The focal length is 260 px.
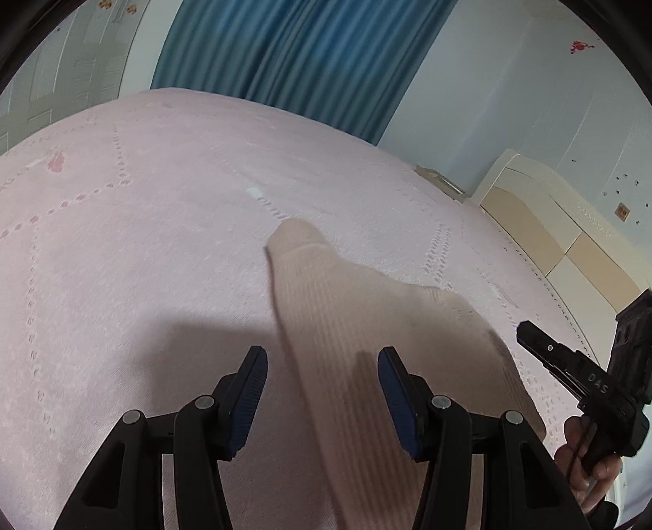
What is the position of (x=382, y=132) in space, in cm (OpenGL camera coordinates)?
(44.5, 106.4, -185.7)

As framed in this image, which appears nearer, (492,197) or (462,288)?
(462,288)

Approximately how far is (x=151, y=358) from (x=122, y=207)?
22.5cm

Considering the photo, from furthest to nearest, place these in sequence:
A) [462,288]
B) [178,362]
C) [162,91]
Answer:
[162,91] > [462,288] > [178,362]

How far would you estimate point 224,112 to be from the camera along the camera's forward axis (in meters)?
0.796

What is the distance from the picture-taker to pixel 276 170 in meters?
0.522

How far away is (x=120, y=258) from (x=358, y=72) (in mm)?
1995

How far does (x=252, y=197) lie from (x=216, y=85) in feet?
5.703

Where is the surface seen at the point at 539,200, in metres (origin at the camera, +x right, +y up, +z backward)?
(1.297, 0.422, -1.158)

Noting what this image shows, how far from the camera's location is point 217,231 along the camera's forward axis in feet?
0.973

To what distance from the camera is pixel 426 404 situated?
77 millimetres

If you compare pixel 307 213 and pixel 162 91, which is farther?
pixel 162 91

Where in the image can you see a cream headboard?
[559, 229]

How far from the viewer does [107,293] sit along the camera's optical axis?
0.569 ft

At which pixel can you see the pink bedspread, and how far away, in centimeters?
(137,246), 22.8 centimeters

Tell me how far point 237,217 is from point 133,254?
0.502ft

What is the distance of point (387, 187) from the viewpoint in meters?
0.782

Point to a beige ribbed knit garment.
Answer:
[369,331]

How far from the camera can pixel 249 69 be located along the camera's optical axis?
4.654 ft

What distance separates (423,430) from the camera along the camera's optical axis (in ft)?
0.222
